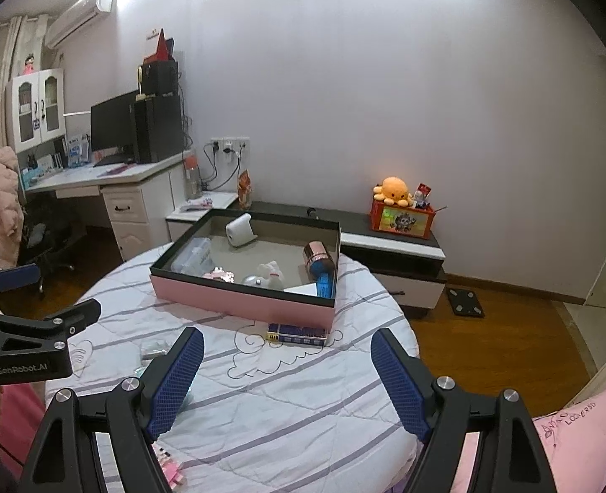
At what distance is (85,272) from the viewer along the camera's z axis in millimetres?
1427

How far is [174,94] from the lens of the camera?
115.4 centimetres

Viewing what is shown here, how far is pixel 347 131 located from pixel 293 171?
0.384 meters

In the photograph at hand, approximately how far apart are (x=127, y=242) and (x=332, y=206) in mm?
1198

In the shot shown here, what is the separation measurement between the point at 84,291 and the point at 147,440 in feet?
6.179

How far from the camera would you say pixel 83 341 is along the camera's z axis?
260mm

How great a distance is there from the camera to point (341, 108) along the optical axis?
123.2 centimetres

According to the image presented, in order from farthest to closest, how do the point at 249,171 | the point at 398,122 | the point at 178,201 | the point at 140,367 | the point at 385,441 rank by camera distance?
the point at 249,171 → the point at 178,201 → the point at 398,122 → the point at 140,367 → the point at 385,441

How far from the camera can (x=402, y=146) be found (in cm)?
127.8

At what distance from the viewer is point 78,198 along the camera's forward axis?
1.772m

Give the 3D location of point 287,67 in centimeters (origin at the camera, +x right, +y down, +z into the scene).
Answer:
(-6.7, -96.6, 114.6)

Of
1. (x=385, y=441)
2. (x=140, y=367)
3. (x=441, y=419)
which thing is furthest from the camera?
(x=140, y=367)

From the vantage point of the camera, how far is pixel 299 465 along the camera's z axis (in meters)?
0.179

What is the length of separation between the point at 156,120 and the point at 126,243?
68.7 centimetres

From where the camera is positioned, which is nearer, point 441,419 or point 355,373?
point 441,419

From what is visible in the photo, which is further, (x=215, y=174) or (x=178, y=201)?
(x=215, y=174)

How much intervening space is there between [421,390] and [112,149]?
211.5cm

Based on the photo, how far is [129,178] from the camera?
986 mm

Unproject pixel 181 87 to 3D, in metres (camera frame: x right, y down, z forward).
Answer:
(-0.714, -0.986, 1.232)

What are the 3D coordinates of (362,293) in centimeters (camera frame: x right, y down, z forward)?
(9.9, 7.5, 41.1)

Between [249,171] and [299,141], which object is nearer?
[299,141]

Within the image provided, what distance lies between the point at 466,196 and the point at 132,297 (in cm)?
167.1

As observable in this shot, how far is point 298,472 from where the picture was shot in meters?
0.173
